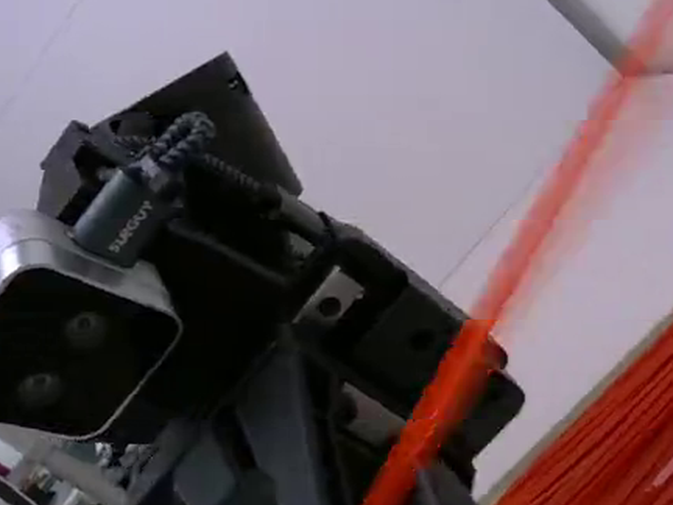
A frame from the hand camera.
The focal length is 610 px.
Input: Estimate the distance that separates point (307, 477) and point (623, 226). Measure in cm. Answer in JSON.
Output: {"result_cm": 55.8}
Input: how far away is point (623, 226) from the camera in this shot
Measure in cm. Answer in JSON.
Output: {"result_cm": 59.6}
Input: distance camera point (608, 409)
Measure in cm. Answer in JSON.
Output: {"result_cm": 43.6}
Input: How far is point (398, 41) from where the picture was taken? Measure in cm. Answer in JSON.
Output: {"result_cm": 80.7}
Input: Give me the range from the camera to point (111, 331). Measure in cm. Answer in JSON.
Output: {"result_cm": 13.6}
Input: Determine whether point (134, 309) is positioned at a distance of less than 6 cm from the camera. Answer in JSON.
Output: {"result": false}
Input: I'd like to know which is nearer the camera: point (307, 477) or point (592, 370). Answer in JSON.
Output: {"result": "point (307, 477)"}
